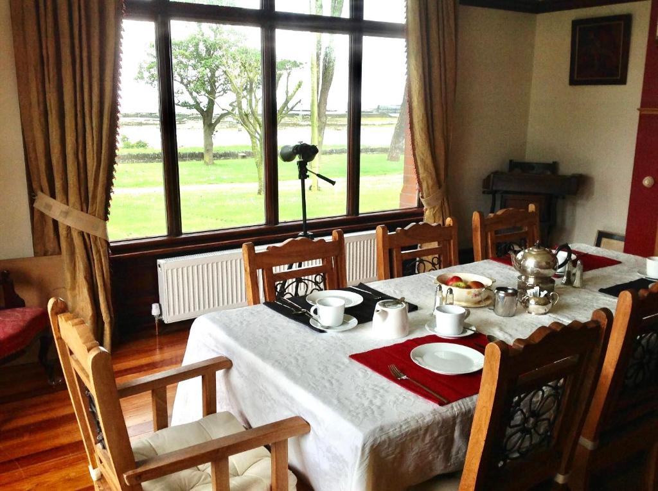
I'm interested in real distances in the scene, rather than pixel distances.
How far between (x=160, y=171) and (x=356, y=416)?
8.69 ft

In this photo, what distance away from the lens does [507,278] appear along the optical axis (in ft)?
8.25

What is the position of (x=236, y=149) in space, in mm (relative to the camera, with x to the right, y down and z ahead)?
(-611, -639, 3838)

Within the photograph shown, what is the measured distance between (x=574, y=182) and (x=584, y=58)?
103 centimetres

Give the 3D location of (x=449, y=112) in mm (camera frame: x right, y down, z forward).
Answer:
(923, -1019, 4434)

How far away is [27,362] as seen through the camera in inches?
129

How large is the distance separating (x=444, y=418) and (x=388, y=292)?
92 centimetres

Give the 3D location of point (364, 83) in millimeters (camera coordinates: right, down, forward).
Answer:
(258, -1192, 4262)

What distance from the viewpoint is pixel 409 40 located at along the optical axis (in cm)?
415

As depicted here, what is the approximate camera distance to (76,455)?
239 cm

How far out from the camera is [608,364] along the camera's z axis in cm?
151

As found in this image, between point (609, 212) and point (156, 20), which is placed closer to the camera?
point (156, 20)

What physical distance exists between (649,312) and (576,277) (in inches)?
32.9

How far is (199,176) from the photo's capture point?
374 cm

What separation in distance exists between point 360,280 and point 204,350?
8.03 ft

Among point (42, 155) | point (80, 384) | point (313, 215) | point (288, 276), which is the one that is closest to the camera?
point (80, 384)

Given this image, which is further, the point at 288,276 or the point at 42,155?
the point at 42,155

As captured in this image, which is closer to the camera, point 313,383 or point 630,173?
point 313,383

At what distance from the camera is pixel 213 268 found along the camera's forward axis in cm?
363

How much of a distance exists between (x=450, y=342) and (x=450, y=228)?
1097 mm

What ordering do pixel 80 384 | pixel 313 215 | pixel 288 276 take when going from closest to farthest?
pixel 80 384
pixel 288 276
pixel 313 215

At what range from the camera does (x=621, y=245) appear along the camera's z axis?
446 cm

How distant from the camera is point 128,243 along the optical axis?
3525 mm
